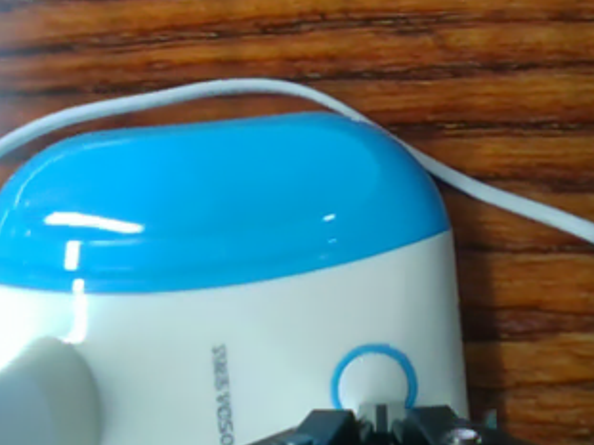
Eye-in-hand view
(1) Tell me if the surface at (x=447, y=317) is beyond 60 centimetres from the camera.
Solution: no
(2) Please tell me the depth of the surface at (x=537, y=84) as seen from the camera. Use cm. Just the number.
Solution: 27.7
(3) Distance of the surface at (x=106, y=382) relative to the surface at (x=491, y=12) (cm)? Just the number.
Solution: 16.9
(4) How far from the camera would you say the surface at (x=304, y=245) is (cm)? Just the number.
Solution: 26.0
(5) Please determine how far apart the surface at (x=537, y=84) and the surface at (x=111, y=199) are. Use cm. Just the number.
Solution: 14.1
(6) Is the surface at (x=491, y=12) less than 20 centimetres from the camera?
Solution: no
